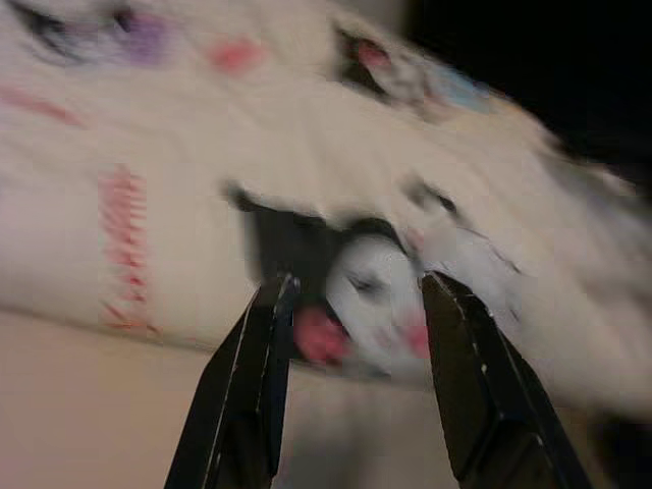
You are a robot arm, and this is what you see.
<question>the depth at the blanket @ column 377, row 295?
A. 338 mm
B. 500 mm</question>
<answer>A. 338 mm</answer>
<question>Tell me how far into the scene pixel column 362, row 260 sits, measured from the camera.
A. 147 mm
B. 225 mm
C. 96 mm
D. 345 mm</question>
<answer>D. 345 mm</answer>
<question>Would you say pixel column 444, row 212 sits under 500 mm away from the camera?
A. Yes
B. No</question>
<answer>A. Yes</answer>
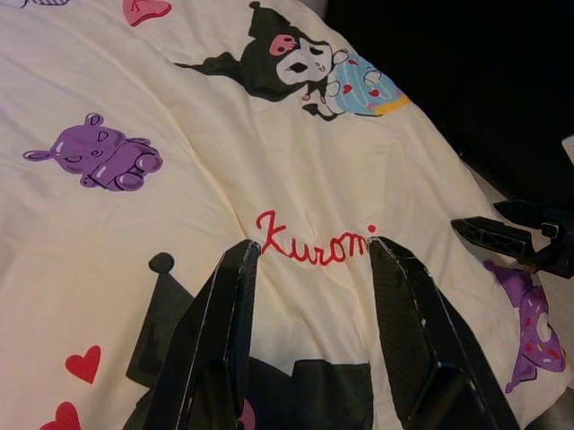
<question>the depth at the red script @ column 314, row 257?
A. 320 mm
B. 700 mm</question>
<answer>A. 320 mm</answer>
<question>Tell me how far into the scene pixel column 277, row 314 sits, measured from the camera.
A. 76 mm
B. 570 mm
C. 291 mm
D. 148 mm</question>
<answer>C. 291 mm</answer>
<question>Would you say pixel column 75, row 122 sits under 630 mm away from the camera?
A. No
B. Yes</question>
<answer>B. Yes</answer>
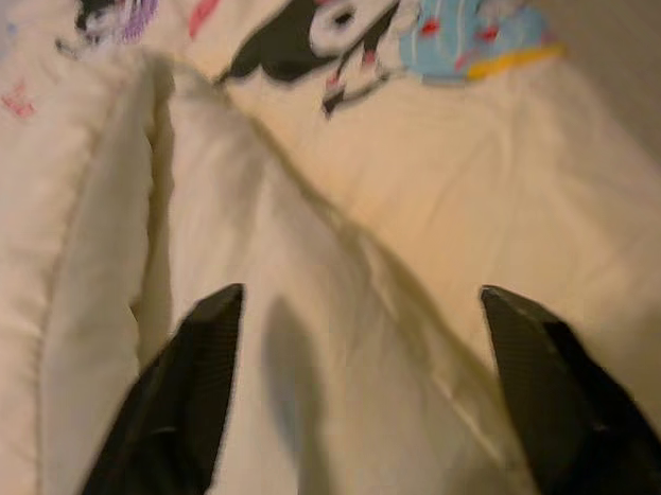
<question>the depth at the blanket @ column 340, row 239?
A. 85 mm
B. 162 mm</question>
<answer>B. 162 mm</answer>
<question>Tell me how far into the scene pixel column 107, row 268 sits, measured from the camera.
A. 325 mm
B. 179 mm</question>
<answer>B. 179 mm</answer>
<question>Would you say pixel column 98, row 87 sits under 200 mm away from the camera?
A. Yes
B. No</question>
<answer>B. No</answer>
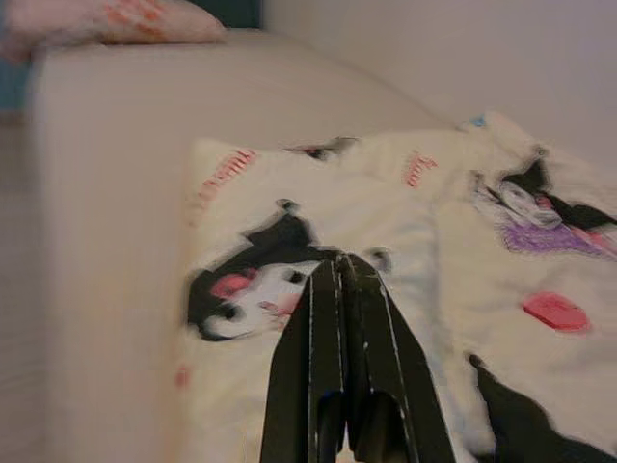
<question>the depth at pixel column 367, row 231?
A. 163 mm
B. 422 mm
C. 262 mm
D. 101 mm</question>
<answer>B. 422 mm</answer>
<question>Tell me how far into the scene the pinkish pillow @ column 107, row 19 sits, measured from the camera.
A. 1113 mm
B. 545 mm</question>
<answer>A. 1113 mm</answer>
<question>Would you say pixel column 102, row 388 sits under 200 mm away from the camera?
A. No
B. Yes</question>
<answer>A. No</answer>
